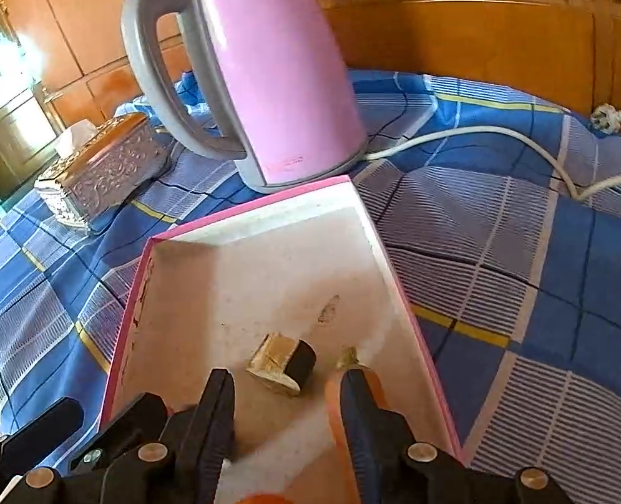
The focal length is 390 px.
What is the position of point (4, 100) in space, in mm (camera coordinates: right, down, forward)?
(-3121, -1654, 2803)

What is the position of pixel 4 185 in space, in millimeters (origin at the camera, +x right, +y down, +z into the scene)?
(-3219, -775, 3073)

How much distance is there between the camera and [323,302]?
256 mm

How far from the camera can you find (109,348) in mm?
275

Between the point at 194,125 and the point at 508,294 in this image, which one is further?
the point at 194,125

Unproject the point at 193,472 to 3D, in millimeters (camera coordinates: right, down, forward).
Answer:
(-24, 47, 69)

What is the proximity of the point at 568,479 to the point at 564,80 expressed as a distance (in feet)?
1.295

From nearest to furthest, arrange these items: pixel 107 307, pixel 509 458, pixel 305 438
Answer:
pixel 509 458 → pixel 305 438 → pixel 107 307

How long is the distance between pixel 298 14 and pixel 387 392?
292 mm

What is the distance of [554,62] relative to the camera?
0.324m

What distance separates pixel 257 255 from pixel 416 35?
33.3cm

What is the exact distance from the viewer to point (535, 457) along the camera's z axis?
14.9 centimetres

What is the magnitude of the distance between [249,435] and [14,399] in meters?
0.253

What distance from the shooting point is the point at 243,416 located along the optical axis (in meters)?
0.205

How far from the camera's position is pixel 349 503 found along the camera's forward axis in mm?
155

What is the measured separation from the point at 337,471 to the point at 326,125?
27.8 cm

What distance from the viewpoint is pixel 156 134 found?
0.499 meters

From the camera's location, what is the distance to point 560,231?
9.78 inches

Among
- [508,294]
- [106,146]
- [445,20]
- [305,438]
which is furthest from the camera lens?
[106,146]

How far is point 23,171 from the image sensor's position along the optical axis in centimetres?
320.4

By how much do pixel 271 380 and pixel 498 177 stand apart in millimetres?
244

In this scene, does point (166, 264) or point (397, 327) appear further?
point (166, 264)
